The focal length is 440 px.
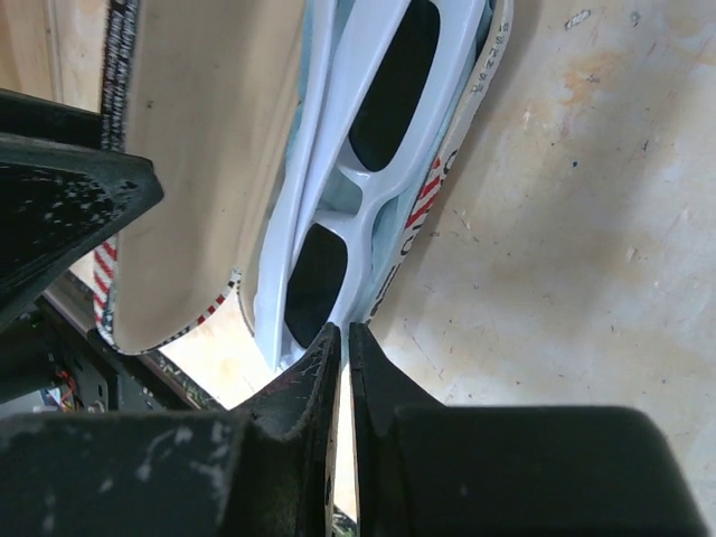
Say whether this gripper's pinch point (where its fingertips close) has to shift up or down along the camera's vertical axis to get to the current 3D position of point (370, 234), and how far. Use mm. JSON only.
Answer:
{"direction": "up", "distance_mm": 33}

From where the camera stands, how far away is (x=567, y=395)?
0.14 meters

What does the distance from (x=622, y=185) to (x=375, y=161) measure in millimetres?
69

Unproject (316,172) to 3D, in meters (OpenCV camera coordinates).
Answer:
(-0.012, -0.029, 0.127)

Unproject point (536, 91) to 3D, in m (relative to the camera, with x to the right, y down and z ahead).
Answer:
(0.050, -0.051, 0.122)

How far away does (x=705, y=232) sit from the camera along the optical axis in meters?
0.11

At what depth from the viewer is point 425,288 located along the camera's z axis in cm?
15.8

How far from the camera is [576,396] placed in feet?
0.45

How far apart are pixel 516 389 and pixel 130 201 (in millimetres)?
130

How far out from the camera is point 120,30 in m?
0.10

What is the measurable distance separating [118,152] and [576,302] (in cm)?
13.1

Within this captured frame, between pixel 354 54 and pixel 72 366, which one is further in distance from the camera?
pixel 72 366

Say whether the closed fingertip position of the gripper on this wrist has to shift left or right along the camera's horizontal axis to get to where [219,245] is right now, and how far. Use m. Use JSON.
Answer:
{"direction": "left", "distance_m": 0.049}

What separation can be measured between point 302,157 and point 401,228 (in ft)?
0.12

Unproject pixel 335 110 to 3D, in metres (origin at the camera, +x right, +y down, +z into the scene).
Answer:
(-0.006, -0.045, 0.120)

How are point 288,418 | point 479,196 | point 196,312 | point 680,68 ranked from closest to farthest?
point 288,418 < point 680,68 < point 479,196 < point 196,312

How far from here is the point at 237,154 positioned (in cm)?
14.7

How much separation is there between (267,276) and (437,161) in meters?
0.07

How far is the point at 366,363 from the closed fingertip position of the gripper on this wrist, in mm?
45

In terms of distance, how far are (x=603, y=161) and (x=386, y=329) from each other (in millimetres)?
94

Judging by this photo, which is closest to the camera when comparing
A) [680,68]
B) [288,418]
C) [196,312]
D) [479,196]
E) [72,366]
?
[288,418]

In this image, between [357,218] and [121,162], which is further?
[357,218]

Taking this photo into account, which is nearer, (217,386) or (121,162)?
(121,162)

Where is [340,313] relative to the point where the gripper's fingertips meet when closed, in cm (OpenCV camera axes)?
(-0.2, -0.6, 0.2)

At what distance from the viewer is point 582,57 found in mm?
114

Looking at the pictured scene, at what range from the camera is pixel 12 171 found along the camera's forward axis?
0.09m

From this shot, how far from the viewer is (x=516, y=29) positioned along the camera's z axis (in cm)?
12.1
